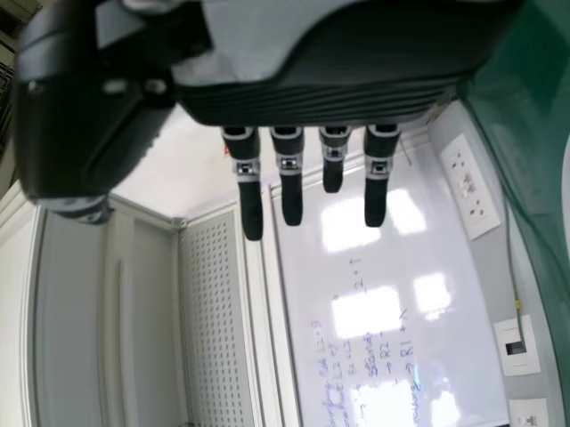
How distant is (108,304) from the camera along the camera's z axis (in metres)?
0.446

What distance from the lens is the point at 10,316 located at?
34.6cm

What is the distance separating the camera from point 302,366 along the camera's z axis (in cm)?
44.0
